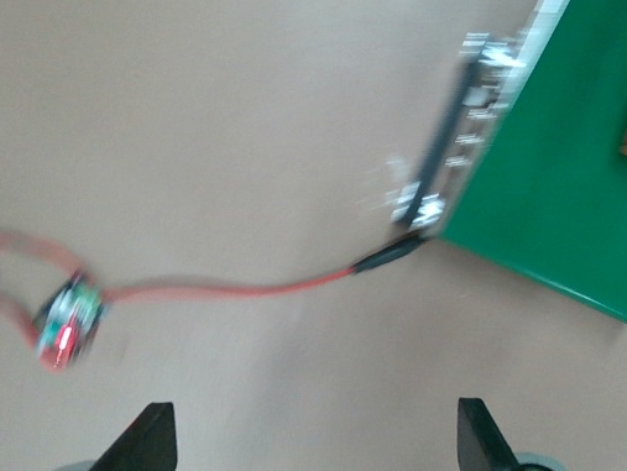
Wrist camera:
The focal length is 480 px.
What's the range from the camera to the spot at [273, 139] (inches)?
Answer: Approximately 13 in.
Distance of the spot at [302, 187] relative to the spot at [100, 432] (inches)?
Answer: About 10 in, straight-line.
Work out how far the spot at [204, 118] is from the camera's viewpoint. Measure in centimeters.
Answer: It's 34 cm away.
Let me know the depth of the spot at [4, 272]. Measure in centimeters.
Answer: Approximately 38 cm.
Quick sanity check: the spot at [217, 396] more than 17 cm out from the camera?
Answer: yes
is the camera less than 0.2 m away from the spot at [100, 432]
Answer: no
